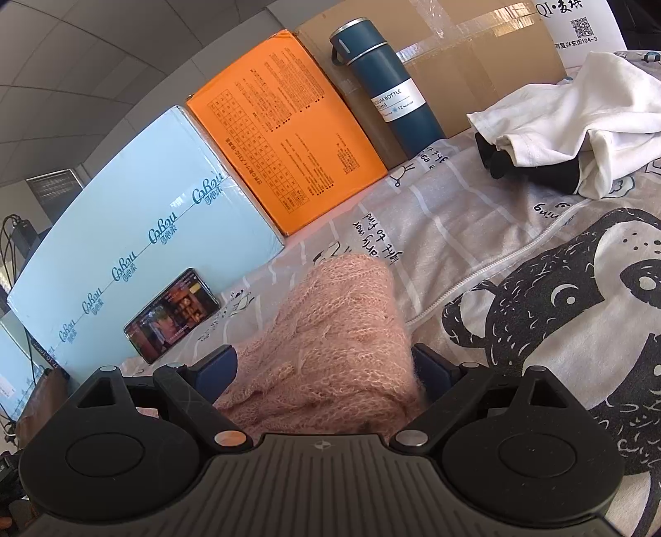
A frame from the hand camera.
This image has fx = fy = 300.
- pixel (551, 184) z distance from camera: 166 millimetres
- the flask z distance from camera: 332 millimetres
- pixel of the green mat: green mat not found
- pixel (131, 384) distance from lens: 73 millimetres
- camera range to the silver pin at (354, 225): not found
